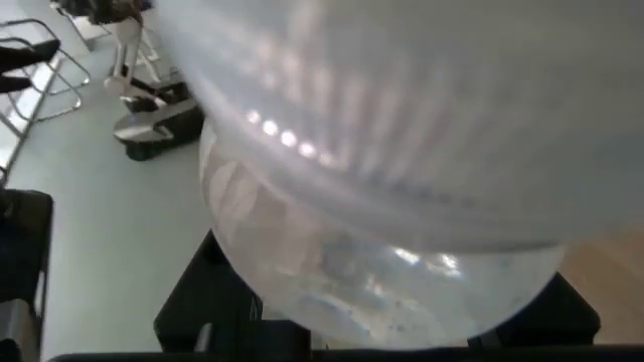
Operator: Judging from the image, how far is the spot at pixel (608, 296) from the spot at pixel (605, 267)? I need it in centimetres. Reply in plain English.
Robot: Straight-line distance, the spot at pixel (608, 296) to the spot at pixel (605, 267): 4.0 cm.
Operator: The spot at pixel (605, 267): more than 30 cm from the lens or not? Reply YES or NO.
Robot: YES.
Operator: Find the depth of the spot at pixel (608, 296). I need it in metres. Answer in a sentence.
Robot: Measured from the camera, the spot at pixel (608, 296) is 0.375 m away.
